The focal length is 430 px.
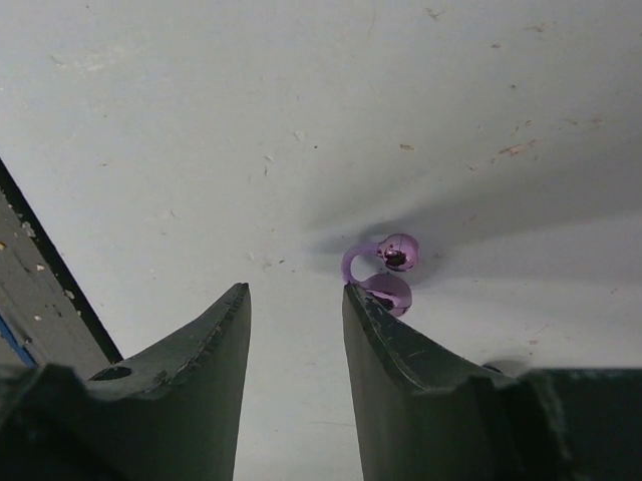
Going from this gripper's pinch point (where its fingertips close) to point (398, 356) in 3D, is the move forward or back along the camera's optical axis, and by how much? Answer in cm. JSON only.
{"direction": "back", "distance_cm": 6.4}

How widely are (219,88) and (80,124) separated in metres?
0.058

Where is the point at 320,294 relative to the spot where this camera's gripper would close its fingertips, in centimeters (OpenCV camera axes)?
(0.8, 0.3, 2.0)

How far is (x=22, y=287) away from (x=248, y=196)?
0.138 m

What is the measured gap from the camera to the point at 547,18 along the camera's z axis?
4.24 inches

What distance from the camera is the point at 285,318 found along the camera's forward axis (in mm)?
179

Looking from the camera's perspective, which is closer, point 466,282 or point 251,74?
point 251,74

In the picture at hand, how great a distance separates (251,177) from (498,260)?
0.285 ft

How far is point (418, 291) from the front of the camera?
0.158 m

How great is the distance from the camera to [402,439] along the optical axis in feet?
0.217

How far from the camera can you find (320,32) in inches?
4.70

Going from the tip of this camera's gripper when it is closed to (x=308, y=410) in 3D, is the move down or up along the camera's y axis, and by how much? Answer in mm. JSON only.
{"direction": "down", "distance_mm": 65}

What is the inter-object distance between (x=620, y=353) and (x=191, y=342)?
14.7cm

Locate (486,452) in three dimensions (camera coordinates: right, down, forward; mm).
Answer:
(17, 22, 45)

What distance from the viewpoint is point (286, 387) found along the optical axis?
0.669 ft

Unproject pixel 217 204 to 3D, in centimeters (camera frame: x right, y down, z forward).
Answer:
(-3.8, -1.3, 15.7)

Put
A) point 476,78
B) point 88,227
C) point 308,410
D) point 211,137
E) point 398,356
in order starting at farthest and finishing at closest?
point 308,410 > point 88,227 > point 211,137 > point 476,78 > point 398,356

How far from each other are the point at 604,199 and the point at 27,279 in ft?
0.778

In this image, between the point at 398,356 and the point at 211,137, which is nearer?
the point at 398,356

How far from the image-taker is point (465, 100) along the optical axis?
0.121m

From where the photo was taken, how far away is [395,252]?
148 mm

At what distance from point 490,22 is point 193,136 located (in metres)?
0.094

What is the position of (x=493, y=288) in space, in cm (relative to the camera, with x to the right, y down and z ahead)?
(5.9, 1.6, 15.1)

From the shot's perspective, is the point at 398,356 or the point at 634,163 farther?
the point at 634,163

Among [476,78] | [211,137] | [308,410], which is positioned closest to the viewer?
[476,78]

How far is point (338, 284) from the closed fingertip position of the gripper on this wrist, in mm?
22

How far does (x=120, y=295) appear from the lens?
19.5 centimetres
